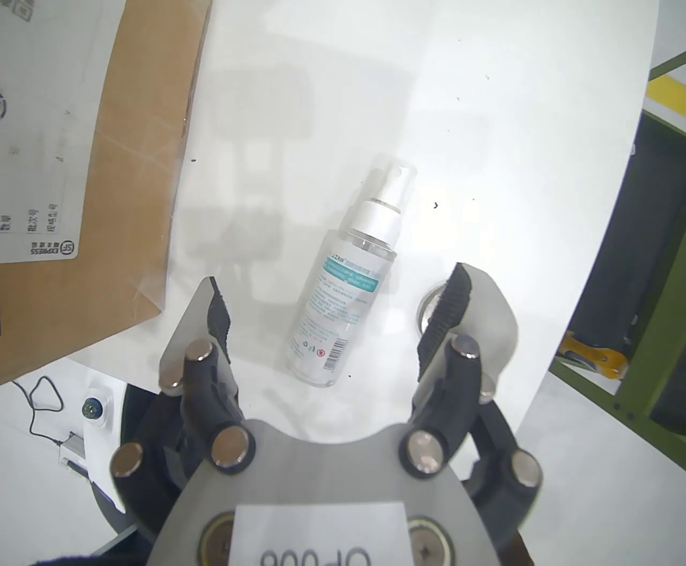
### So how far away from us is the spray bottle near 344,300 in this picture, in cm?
15.1cm

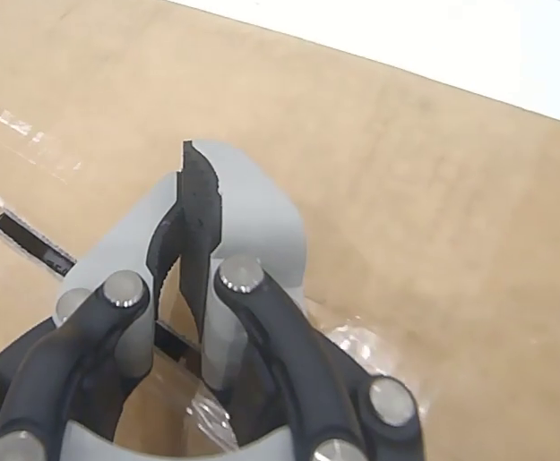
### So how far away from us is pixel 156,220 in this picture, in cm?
10.0cm

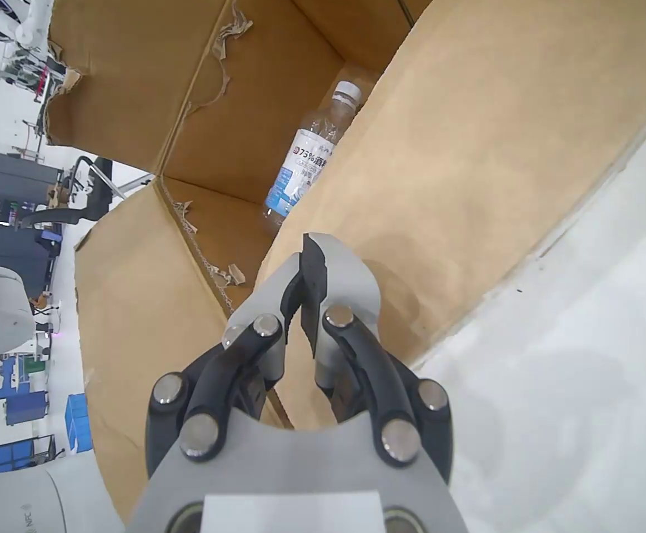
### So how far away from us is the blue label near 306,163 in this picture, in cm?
27.1cm

